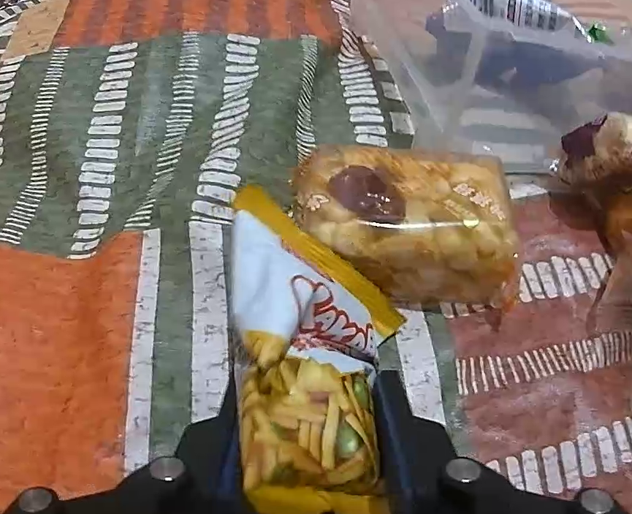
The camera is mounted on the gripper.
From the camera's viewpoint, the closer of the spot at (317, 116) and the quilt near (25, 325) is the quilt near (25, 325).
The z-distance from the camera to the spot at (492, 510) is 6 cm.
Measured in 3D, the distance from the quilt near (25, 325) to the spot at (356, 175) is 13 cm.
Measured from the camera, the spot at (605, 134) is 14 cm away.
